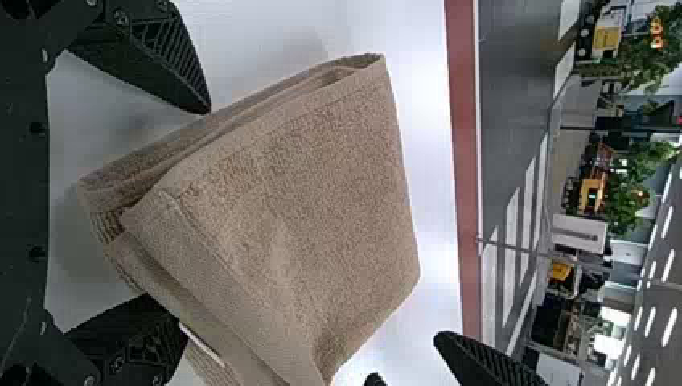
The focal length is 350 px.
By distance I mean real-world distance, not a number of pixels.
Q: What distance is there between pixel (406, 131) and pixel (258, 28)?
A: 19.4 centimeters
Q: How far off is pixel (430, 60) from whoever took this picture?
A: 37.5 centimeters
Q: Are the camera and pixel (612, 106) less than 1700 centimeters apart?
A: yes
